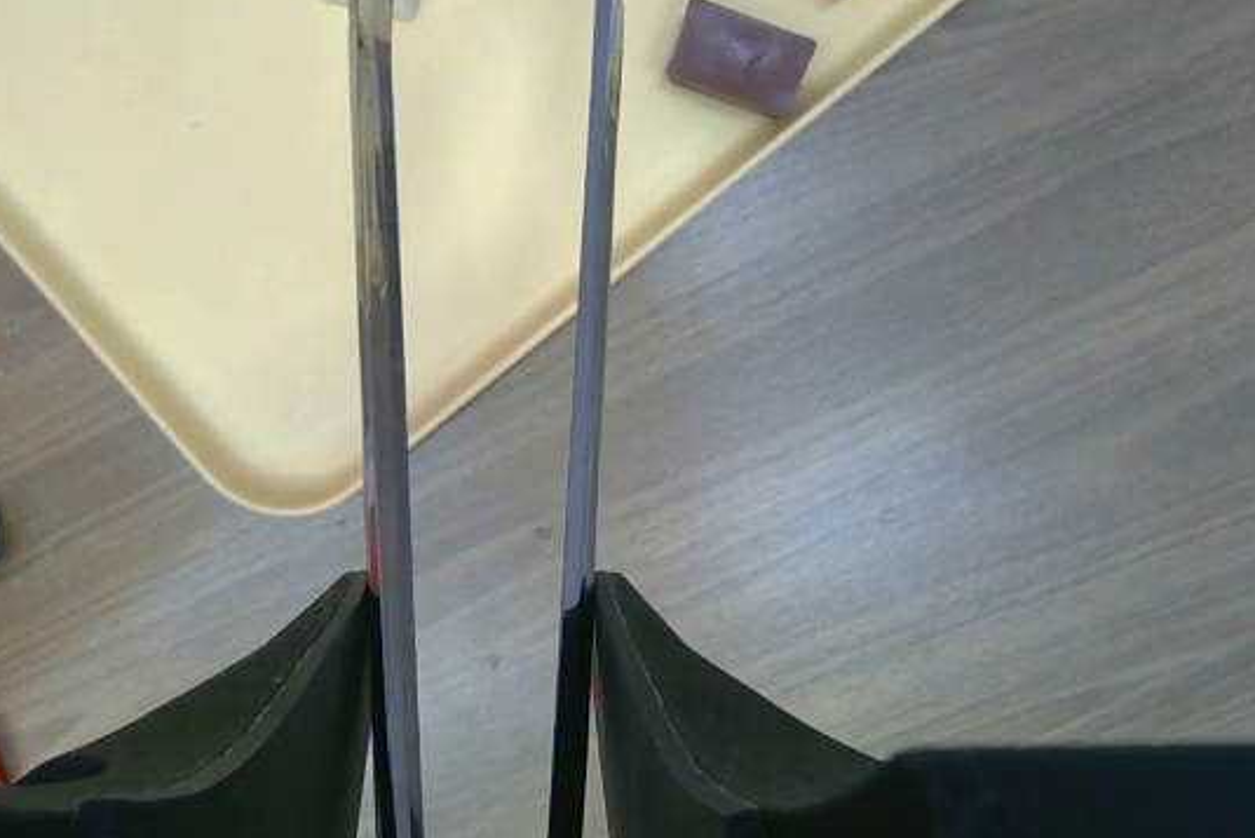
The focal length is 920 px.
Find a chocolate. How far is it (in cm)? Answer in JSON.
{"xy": [735, 57], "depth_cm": 24.2}
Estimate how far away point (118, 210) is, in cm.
28.3
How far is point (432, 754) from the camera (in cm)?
31.9
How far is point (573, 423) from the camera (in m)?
0.286
